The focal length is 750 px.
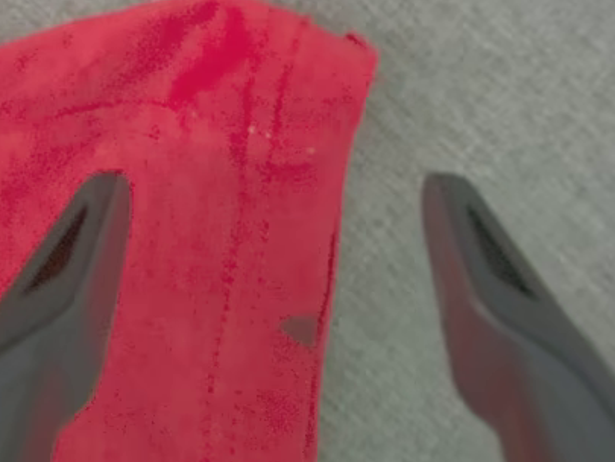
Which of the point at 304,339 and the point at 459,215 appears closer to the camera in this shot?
the point at 459,215

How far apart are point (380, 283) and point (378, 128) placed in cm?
2.9

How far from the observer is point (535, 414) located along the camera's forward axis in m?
0.076

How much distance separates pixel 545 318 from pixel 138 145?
73 millimetres

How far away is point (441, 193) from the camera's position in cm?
10.1

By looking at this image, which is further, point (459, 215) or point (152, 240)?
point (152, 240)

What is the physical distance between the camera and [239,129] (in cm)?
12.7

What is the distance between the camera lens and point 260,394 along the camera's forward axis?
0.141 m

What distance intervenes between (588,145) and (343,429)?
0.073 meters

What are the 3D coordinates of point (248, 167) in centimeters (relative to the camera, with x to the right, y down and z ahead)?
(-1.1, -1.1, 13.0)

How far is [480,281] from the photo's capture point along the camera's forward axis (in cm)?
8.8

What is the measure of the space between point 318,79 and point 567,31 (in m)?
0.053

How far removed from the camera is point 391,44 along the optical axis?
13.6 centimetres

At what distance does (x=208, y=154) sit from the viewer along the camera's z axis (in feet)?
0.421

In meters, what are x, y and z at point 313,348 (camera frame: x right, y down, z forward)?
(0.001, 0.021, 0.141)

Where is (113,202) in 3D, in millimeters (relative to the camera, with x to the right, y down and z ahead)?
(-25, -4, 95)

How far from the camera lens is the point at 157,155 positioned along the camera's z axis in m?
0.127

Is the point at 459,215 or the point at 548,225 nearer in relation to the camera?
the point at 459,215

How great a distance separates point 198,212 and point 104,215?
0.129ft

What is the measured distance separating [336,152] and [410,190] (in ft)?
0.059

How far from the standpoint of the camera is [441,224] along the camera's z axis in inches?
3.95
